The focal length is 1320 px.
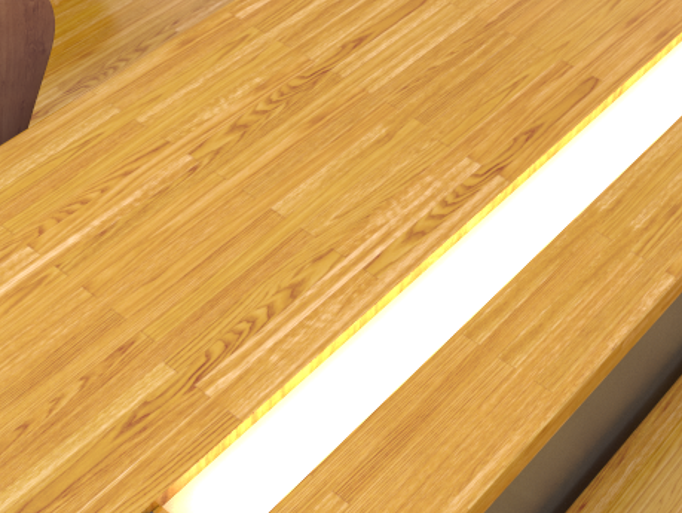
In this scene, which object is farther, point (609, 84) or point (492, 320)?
point (609, 84)

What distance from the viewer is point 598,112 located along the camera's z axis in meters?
1.78

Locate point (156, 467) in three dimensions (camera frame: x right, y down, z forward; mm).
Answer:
(-187, 213, 1352)

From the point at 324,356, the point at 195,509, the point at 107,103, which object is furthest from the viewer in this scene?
the point at 107,103

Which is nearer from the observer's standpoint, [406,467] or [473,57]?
[406,467]

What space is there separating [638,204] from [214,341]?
0.56 metres

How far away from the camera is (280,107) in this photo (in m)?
1.74

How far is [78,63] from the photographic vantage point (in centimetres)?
273

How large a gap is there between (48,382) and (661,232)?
0.75 meters

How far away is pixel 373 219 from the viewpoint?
1607 mm

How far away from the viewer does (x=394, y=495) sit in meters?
1.34

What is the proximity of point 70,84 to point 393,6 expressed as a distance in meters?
1.00

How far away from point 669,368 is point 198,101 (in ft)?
2.45

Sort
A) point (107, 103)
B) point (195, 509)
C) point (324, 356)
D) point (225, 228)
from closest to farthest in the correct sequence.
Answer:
point (195, 509)
point (324, 356)
point (225, 228)
point (107, 103)

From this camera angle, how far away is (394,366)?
1482 mm

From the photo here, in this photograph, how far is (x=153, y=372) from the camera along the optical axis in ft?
4.70

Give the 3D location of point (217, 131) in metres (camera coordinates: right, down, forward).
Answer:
(-0.16, -0.16, 1.70)

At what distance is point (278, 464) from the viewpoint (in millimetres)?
1387

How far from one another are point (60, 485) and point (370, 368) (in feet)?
1.19

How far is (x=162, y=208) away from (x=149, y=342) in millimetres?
208

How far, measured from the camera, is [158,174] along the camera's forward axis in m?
1.64

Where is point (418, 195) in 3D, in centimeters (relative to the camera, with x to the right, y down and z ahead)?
(10, -8, 164)

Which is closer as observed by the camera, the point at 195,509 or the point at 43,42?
the point at 195,509
